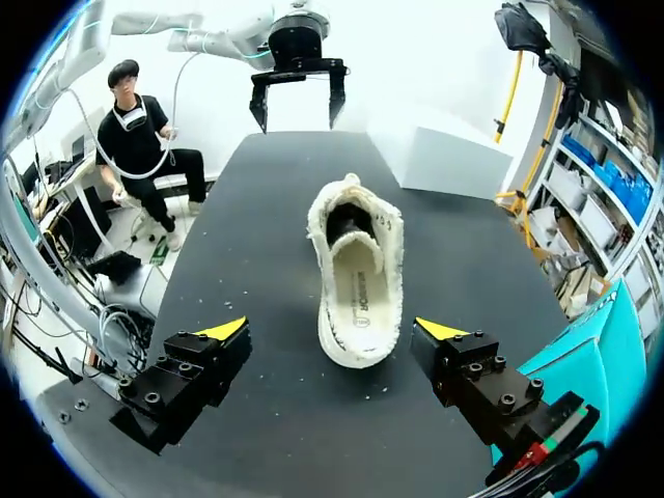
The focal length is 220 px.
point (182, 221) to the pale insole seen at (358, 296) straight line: 66in
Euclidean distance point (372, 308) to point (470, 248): 9in
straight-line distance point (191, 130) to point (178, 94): 13in
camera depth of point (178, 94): 40in
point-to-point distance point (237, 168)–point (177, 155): 40in
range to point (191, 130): 49in
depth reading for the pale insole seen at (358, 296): 9in
